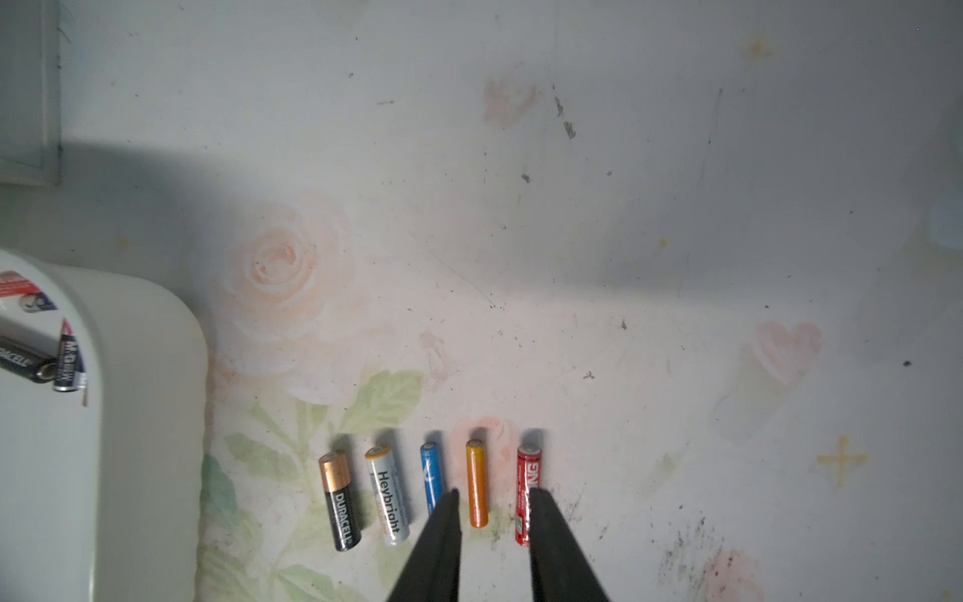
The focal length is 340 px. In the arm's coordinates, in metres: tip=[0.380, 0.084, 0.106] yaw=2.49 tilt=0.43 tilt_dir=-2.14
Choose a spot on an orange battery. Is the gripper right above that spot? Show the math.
Orange battery: pixel (473, 448)
Spot straight below the gripper: (491, 399)
Gap right in the image ≈ -0.009 m
Gap up in the image ≈ -0.022 m
Image right, in the arm's axes = (cos(yaw), sin(yaw)) = (cos(2.49), sin(2.49)) = (-0.795, 0.606)
Image up, in the arm's axes = (-sin(yaw), cos(yaw)) = (-0.606, -0.795)
Move = gap right × image right + gap up × image up = -0.009 × (-0.795, 0.606) + (-0.022) × (-0.606, -0.795) = (0.020, 0.012) m
New position = tip + move = (0.380, 0.084) + (0.020, 0.012) = (0.400, 0.096) m
Distance to move = √(0.020² + 0.012²) = 0.023 m
Lined up (within 0.02 m)? 0.023 ≥ 0.02, so no
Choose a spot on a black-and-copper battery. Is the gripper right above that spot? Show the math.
Black-and-copper battery: pixel (336, 473)
Spot straight below the gripper: (491, 399)
Gap right in the image ≈ -0.083 m
Gap up in the image ≈ -0.036 m
Image right, in the arm's axes = (cos(yaw), sin(yaw)) = (cos(2.49), sin(2.49)) = (-0.795, 0.606)
Image up, in the arm's axes = (-sin(yaw), cos(yaw)) = (-0.606, -0.795)
Move = gap right × image right + gap up × image up = -0.083 × (-0.795, 0.606) + (-0.036) × (-0.606, -0.795) = (0.088, -0.022) m
New position = tip + move = (0.380, 0.084) + (0.088, -0.022) = (0.468, 0.062) m
Distance to move = √(0.088² + (-0.022)²) = 0.091 m
Lined up (within 0.02 m)? 0.091 ≥ 0.02, so no
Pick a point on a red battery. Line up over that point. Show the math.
Red battery: pixel (529, 452)
Spot straight below the gripper: (491, 399)
Gap right in the image ≈ 0.020 m
Gap up in the image ≈ -0.023 m
Image right, in the arm's axes = (cos(yaw), sin(yaw)) = (cos(2.49), sin(2.49)) = (-0.795, 0.606)
Image up, in the arm's axes = (-sin(yaw), cos(yaw)) = (-0.606, -0.795)
Move = gap right × image right + gap up × image up = 0.020 × (-0.795, 0.606) + (-0.023) × (-0.606, -0.795) = (-0.002, 0.030) m
New position = tip + move = (0.380, 0.084) + (-0.002, 0.030) = (0.378, 0.114) m
Distance to move = √((-0.002)² + 0.030²) = 0.030 m
Lined up before the move (within 0.02 m)? 0.030 ≥ 0.02, so no
